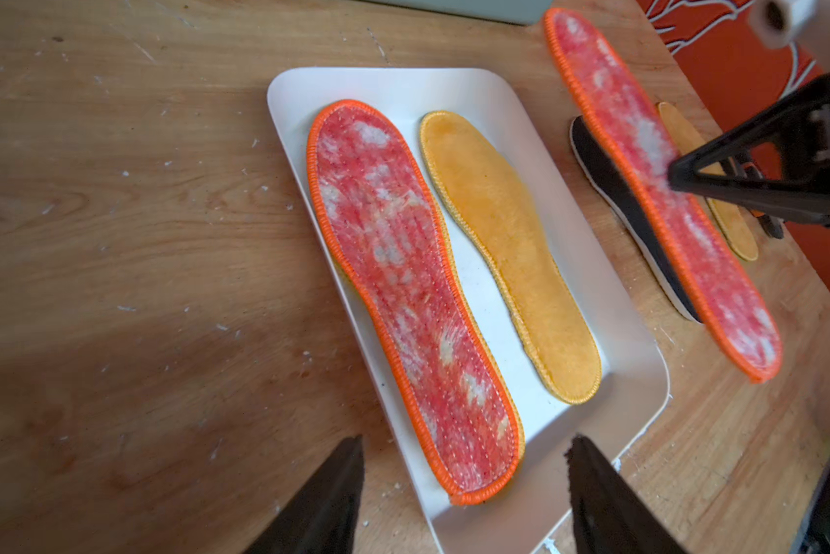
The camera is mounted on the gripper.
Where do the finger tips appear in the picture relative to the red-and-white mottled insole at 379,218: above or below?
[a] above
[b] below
b
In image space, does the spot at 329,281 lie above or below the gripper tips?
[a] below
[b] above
b
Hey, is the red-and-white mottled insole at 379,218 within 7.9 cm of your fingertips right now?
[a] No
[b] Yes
a
